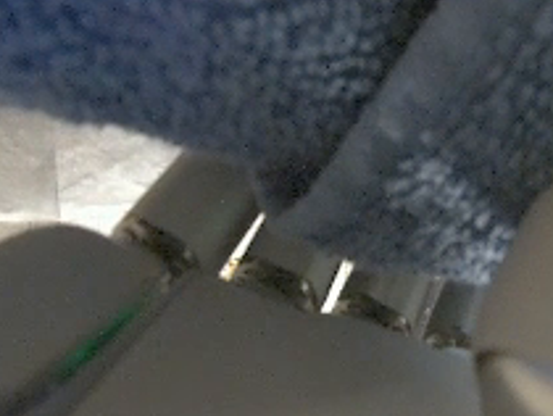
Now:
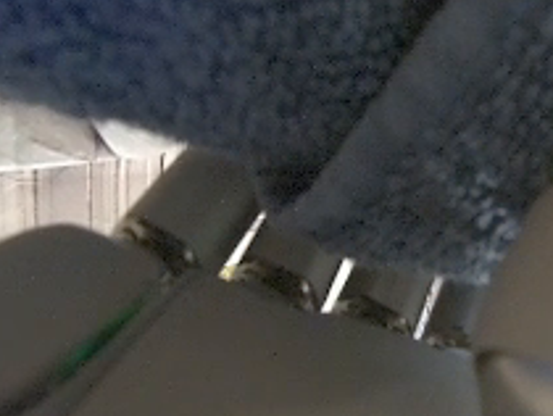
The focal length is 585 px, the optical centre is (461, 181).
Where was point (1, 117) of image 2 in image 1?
hidden
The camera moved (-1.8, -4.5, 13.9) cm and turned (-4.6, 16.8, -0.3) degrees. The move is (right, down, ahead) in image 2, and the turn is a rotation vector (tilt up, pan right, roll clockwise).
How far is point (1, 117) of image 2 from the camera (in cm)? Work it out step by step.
Same point in image 1: hidden, so can't triangulate
Estimated depth ≈ 42.3 cm
